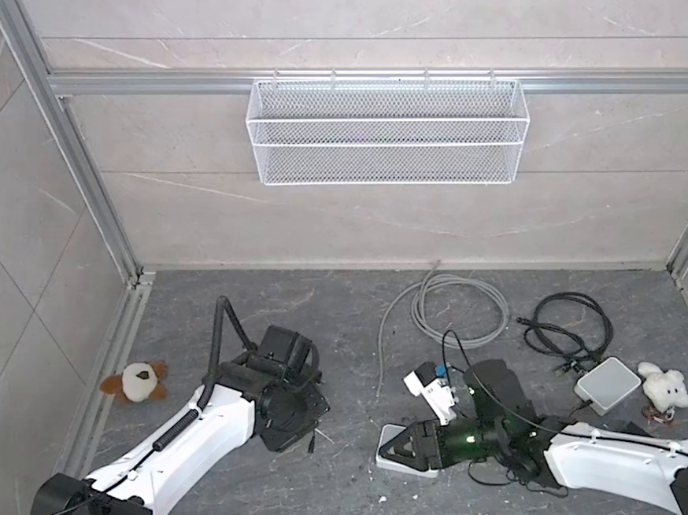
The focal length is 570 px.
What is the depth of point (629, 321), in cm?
115.1
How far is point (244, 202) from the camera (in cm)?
114.9
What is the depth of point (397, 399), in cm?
102.8
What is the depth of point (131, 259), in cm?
123.4
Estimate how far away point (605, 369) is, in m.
1.04
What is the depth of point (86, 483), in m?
0.47
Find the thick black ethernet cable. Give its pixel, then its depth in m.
(571, 325), 1.131 m
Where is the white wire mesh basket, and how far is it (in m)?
(283, 117), 0.941 m
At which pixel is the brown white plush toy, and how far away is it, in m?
(138, 382), 1.014 m
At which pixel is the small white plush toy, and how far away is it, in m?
(666, 389), 1.002 m
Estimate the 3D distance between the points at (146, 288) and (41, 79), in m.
0.44
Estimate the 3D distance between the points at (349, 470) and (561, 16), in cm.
78.5
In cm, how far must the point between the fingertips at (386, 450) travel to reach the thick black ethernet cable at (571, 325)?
49.8
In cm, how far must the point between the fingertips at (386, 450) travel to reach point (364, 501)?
11.8
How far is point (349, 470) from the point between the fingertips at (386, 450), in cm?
12.3
